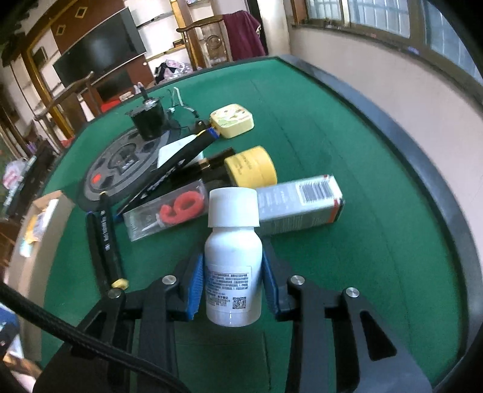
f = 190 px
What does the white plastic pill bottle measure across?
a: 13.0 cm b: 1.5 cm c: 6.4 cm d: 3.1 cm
d

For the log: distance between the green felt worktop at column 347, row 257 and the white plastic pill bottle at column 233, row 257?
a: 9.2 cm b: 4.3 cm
a

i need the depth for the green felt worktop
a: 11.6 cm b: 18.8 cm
a

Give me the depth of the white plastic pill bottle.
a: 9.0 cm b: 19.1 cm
a

